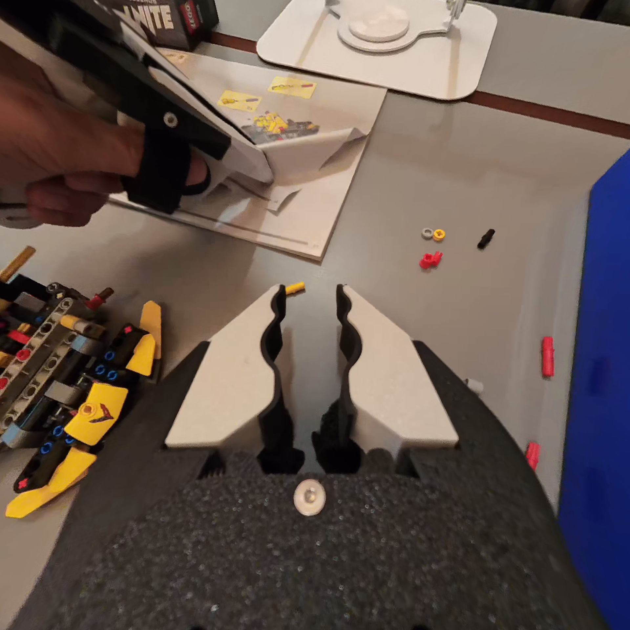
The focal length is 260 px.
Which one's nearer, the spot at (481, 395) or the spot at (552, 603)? the spot at (552, 603)
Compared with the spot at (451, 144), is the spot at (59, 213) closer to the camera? yes
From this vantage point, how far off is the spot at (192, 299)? 179 mm
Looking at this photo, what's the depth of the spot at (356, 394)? 74 mm
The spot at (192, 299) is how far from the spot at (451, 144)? 245 mm
